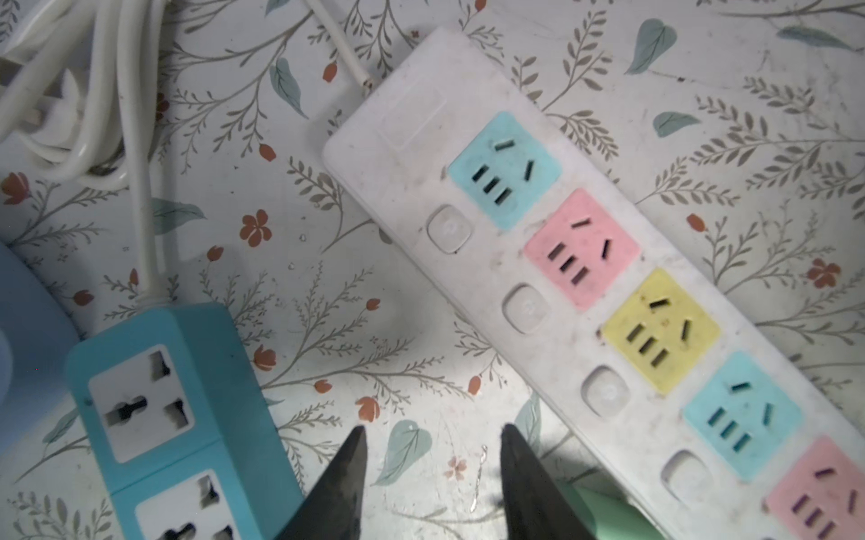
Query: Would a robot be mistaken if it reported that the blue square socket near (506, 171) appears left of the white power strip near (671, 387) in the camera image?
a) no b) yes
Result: a)
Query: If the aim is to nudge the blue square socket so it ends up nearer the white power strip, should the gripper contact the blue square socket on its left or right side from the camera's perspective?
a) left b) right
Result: a)
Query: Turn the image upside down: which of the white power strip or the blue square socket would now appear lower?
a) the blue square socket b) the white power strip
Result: a)
